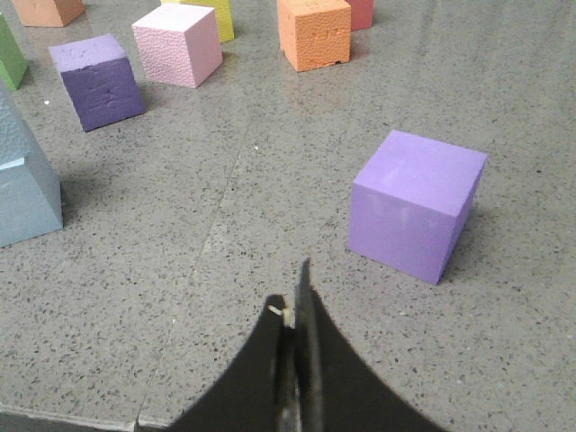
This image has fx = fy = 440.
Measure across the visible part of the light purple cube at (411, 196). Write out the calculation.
Physical span ≈ 8.2 cm
Edges: (385, 264), (433, 140)
Span in the image = √((433 − 385)² + (264 − 140)²) = 133 px
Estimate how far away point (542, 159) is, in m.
0.350
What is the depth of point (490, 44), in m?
0.498
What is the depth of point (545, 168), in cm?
34.1
